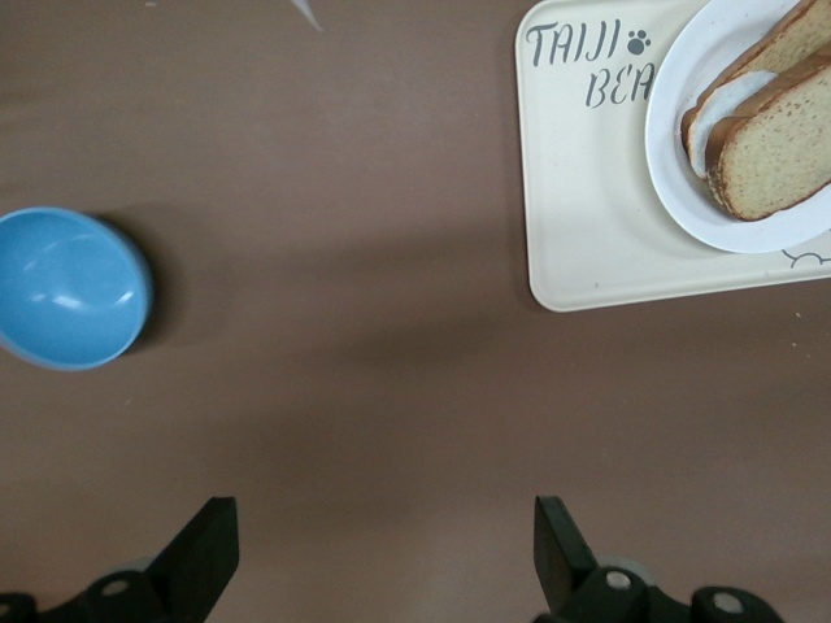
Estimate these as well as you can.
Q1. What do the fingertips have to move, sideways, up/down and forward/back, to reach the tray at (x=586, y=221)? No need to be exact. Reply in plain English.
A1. The end effector reaches the tray at (x=586, y=221) with its fingertips after moving 164 millimetres to the right, 124 millimetres up and 312 millimetres forward.

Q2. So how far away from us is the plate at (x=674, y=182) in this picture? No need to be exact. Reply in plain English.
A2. Looking through the camera, the plate at (x=674, y=182) is about 445 millimetres away.

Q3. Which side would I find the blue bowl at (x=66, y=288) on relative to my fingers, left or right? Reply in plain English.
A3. The lateral correction needed for the blue bowl at (x=66, y=288) is to the left.

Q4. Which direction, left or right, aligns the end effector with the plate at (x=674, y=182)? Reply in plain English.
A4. In this image, the plate at (x=674, y=182) sits on the gripper's right.

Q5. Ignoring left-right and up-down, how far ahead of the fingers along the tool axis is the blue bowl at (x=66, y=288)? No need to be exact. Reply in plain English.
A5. The forward distance from the fingertips along the gripper's pointing direction to the blue bowl at (x=66, y=288) is 284 millimetres.

